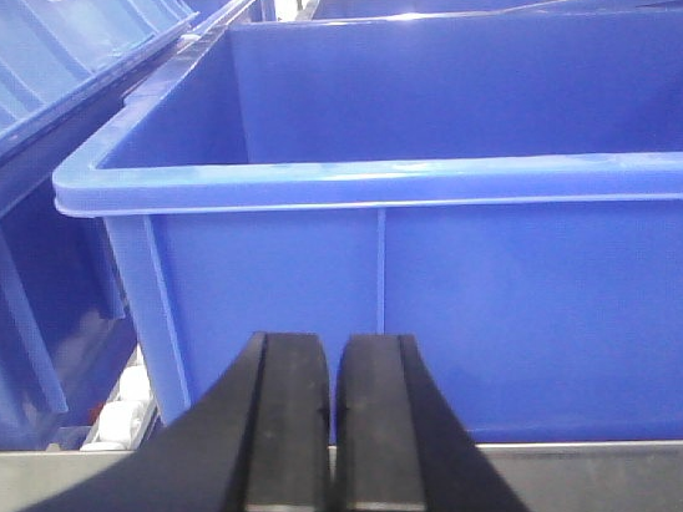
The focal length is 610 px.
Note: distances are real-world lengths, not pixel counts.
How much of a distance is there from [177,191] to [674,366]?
25.7cm

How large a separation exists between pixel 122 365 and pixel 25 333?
0.21 meters

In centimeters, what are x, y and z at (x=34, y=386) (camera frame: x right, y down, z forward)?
(-17.2, 7.3, 34.3)

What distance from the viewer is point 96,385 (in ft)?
1.41

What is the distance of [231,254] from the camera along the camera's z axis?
270mm

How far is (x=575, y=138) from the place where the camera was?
57.7 centimetres

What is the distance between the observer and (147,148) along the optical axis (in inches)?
12.35

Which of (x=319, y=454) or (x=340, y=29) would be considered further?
(x=340, y=29)

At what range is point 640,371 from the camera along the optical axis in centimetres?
31.8

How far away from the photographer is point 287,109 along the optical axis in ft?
1.94

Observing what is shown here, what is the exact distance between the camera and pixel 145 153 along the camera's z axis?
1.015 ft

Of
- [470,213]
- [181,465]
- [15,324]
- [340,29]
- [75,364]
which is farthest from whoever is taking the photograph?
[340,29]

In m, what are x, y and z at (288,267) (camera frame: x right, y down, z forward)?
(-0.024, 0.005, 0.280)

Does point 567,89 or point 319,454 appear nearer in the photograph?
point 319,454

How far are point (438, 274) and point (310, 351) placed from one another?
0.17 m

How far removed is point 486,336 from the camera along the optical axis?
0.971 ft

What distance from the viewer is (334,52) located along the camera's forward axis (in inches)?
22.01

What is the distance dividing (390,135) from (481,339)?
336 mm

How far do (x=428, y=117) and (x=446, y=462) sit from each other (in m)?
0.53

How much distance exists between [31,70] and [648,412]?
0.40m

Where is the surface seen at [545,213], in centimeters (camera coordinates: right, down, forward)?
(8.3, -1.7, 25.5)

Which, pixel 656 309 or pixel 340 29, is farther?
pixel 340 29

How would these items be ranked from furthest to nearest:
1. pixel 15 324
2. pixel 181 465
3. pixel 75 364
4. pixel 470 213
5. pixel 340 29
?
pixel 340 29 → pixel 75 364 → pixel 15 324 → pixel 470 213 → pixel 181 465
